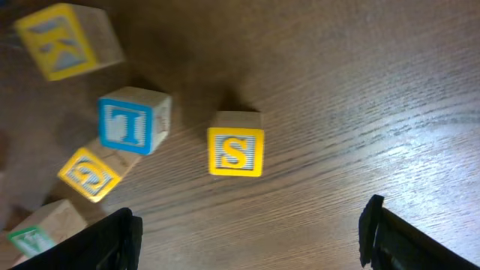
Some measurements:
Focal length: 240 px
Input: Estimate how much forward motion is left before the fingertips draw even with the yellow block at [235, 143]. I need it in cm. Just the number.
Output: 5.2
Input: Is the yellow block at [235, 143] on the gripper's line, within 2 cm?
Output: Yes.
